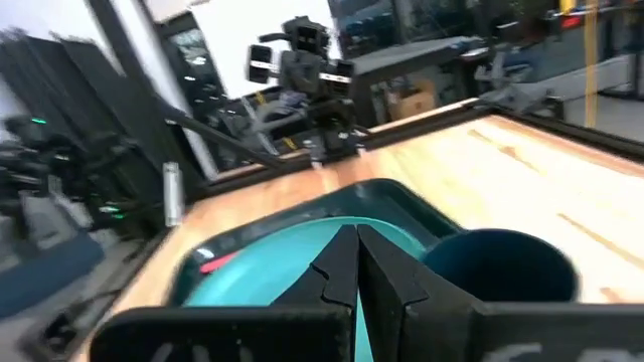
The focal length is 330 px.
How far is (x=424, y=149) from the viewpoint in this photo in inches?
25.79

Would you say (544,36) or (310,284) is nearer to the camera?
(310,284)

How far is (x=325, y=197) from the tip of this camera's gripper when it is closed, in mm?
423

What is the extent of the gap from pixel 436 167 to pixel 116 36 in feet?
2.178

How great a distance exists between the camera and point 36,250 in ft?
5.571

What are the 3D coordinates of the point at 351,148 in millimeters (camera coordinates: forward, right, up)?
(731, 52, 76)

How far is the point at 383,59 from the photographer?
3.779ft

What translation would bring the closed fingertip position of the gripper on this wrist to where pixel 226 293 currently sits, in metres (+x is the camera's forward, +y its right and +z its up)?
(0.258, -0.126, -0.107)

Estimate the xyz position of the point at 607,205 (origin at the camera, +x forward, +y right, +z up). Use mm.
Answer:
(350, 302, -26)

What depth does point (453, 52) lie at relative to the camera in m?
1.071

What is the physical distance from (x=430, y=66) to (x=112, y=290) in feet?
3.417

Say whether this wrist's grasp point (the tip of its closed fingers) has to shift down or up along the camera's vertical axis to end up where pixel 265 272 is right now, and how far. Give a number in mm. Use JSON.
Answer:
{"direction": "down", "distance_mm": 90}

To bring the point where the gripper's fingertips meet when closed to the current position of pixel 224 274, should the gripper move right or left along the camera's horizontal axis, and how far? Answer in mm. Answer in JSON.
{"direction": "left", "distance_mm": 131}

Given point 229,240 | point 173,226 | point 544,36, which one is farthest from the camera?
point 544,36

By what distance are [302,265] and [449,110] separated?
1.906 ft

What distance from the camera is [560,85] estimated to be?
11.256ft

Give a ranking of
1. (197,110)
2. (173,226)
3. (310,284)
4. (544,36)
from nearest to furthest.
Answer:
(310,284)
(173,226)
(544,36)
(197,110)

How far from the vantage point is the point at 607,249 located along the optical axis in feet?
0.972

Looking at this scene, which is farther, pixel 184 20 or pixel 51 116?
pixel 184 20

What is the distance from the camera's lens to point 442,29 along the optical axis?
8.910ft

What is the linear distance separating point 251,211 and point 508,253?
49.7cm

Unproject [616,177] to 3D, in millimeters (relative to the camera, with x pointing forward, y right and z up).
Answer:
(391, 349, 6)

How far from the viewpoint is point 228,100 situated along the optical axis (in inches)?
131.88

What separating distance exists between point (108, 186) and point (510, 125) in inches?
35.98

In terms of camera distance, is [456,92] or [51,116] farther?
[456,92]

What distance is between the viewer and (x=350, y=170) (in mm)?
667

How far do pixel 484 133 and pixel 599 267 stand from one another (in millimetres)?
403
